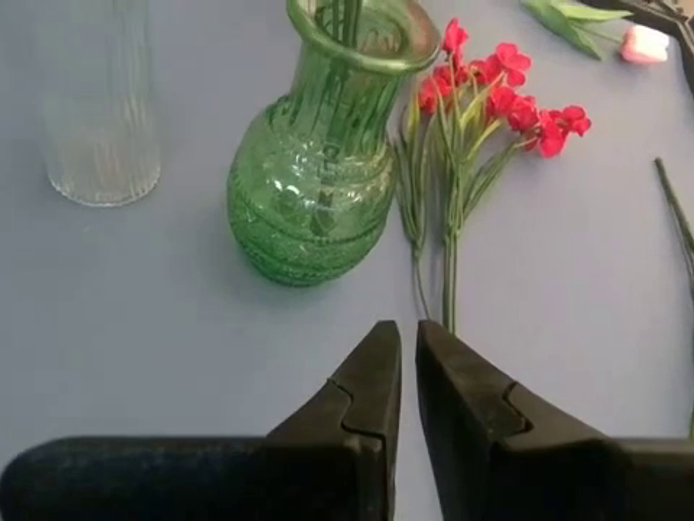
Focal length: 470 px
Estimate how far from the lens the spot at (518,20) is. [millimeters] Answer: 465 mm
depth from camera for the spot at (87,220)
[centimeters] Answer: 23.2 cm
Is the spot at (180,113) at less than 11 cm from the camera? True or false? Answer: False
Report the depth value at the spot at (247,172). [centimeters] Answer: 19.0 cm
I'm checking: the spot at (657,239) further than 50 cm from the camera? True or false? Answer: False
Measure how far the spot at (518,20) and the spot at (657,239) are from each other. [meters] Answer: 0.265 m
